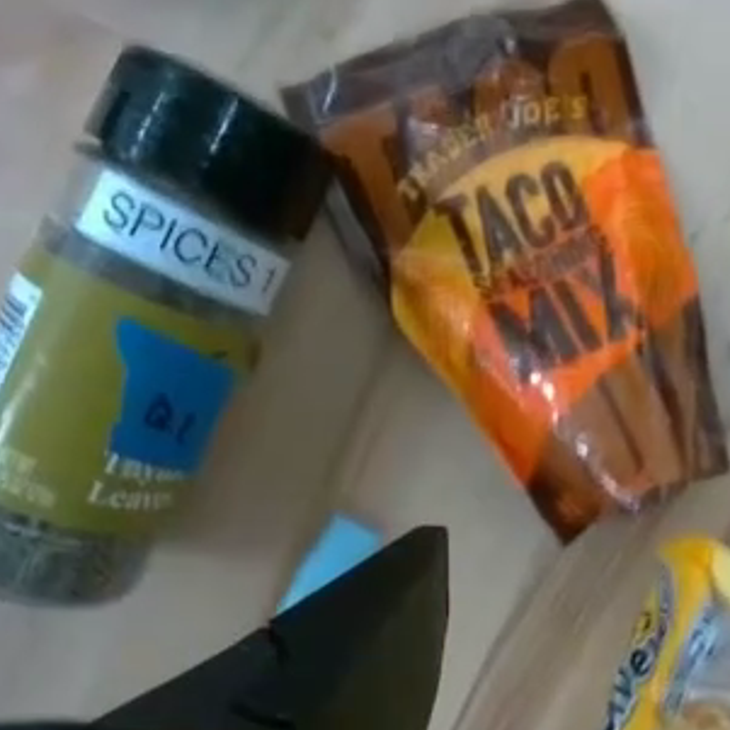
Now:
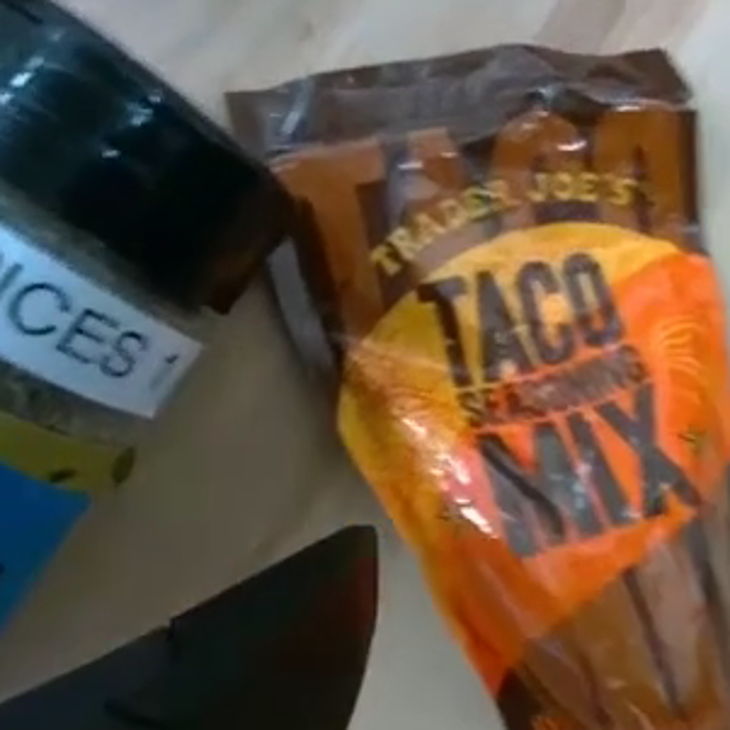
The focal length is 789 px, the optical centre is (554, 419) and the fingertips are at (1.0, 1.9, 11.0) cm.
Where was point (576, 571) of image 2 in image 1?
[560, 382]
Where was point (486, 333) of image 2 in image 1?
[488, 232]
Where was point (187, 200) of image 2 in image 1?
[265, 165]
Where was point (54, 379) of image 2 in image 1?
[206, 292]
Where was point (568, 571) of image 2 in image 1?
[555, 382]
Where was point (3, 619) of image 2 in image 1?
[198, 452]
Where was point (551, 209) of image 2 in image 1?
[525, 131]
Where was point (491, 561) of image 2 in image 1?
[507, 390]
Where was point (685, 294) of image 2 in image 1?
[636, 180]
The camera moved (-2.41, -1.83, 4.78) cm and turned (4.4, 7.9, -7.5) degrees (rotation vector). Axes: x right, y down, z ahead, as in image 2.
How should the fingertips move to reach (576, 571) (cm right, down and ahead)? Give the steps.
In image 1: (560, 382)
Lens distortion: small
Corrected for the turn = (560, 382) rotated by (-4.4, -7.9, 7.5) degrees = (452, 436)
Shift in y = 436 - 571 = -135 px
Pixels from centre = 436 - 419 = 17 px
Depth = (focal length * move down - pixels from centre * move ahead) / shift = (789 * (-1.83) - 17 * 4.78) / (-135) = (-1443.87 - 81.26) / (-135) = -1525.13 / (-135) = 11.3 cm
Right of the camera = (x - centre x) * depth / focal length = (576 - 554) * 11.3 / 789 = 0.3 cm
Down from the camera = (y - centre y) * depth / focal length = (571 - 419) * 11.3 / 789 = 2.2 cm
From the fingertips = (right, down, depth) - fingertips = (0.3, 2.2, 11.3) - (1.0, 1.9, 11.0) = (-0.7, 0.3, 0.3) cm
Would the fingertips close on that exact spot? yes
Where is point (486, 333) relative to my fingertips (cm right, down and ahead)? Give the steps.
In image 1: (488, 232)
Lens distortion: small
Corrected for the turn = (488, 232) rotated by (-4.4, -7.9, 7.5) degrees = (400, 278)
Shift in x = 400 - 486 = -86 px
Pixels from centre = 400 - 554 = -154 px
Depth = (focal length * move right - pixels from centre * move ahead) / shift = (789 * (-2.41) - (-154) * 4.78) / (-86) = (-1901.49 - (-736.12)) / (-86) = -1165.37 / (-86) = 13.6 cm
Right of the camera = (x - centre x) * depth / focal length = (486 - 554) * 13.6 / 789 = -1.2 cm
Down from the camera = (y - centre y) * depth / focal length = (333 - 419) * 13.6 / 789 = -1.5 cm
From the fingertips = (right, down, depth) - fingertips = (-1.2, -1.5, 13.6) - (1.0, 1.9, 11.0) = (-2.2, -3.4, 2.6) cm
Would the fingertips close on that exact spot? no
